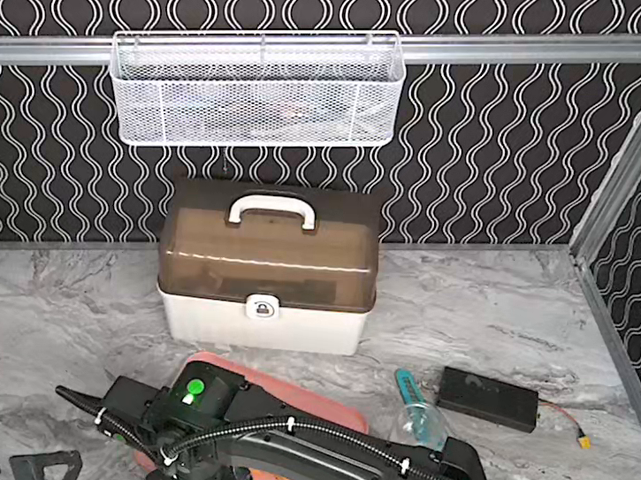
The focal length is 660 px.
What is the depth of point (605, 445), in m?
0.974
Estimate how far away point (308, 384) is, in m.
1.038
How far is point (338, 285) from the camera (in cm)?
102.8
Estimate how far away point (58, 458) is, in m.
0.514
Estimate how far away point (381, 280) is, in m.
1.173
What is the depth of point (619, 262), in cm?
115.3
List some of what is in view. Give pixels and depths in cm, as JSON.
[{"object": "black battery pack with cable", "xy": [505, 403], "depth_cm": 100.2}]
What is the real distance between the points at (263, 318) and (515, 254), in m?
0.558
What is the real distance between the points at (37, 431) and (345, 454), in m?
0.600
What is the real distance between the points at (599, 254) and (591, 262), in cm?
2.2
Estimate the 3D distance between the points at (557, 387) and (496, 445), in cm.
16.1
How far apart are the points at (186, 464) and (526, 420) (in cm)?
63.0
